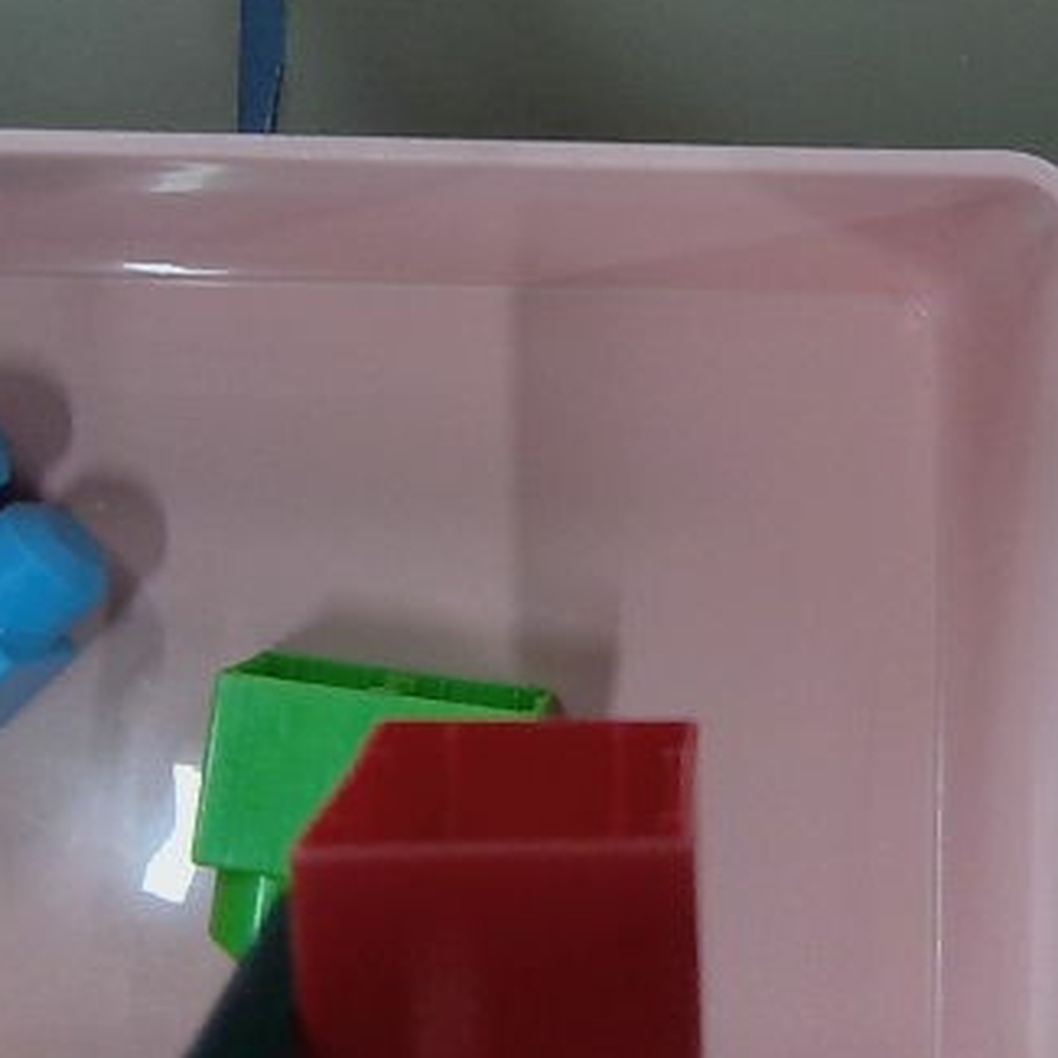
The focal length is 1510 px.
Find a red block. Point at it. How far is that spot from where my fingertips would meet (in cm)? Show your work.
Where the fingertips would meet: at (814, 913), depth ≈ 16.0 cm
Red block: at (499, 942), depth ≈ 12.1 cm
Ahead = object depth - fingertip depth = 12.1 - 16.0 = -3.9 cm
Right of the fingertips ≈ -2.8 cm
Down from the fingertips ≈ -1.2 cm
Distance = √(ahead² + right² + down²) = √((-3.9)² + (-2.8)² + (-1.2)²) = 4.9 cm
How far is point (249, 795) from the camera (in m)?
0.293
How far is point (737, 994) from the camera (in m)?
0.323
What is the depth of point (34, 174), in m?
0.250
